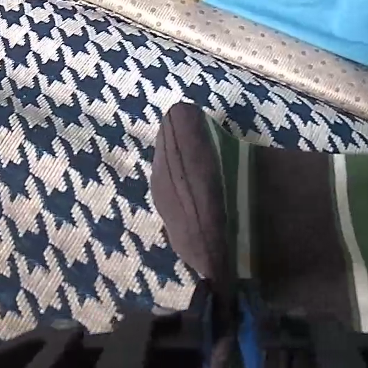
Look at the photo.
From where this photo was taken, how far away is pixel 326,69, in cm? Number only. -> 24.6
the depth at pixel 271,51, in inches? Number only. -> 9.8
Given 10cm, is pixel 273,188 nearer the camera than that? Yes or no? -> no
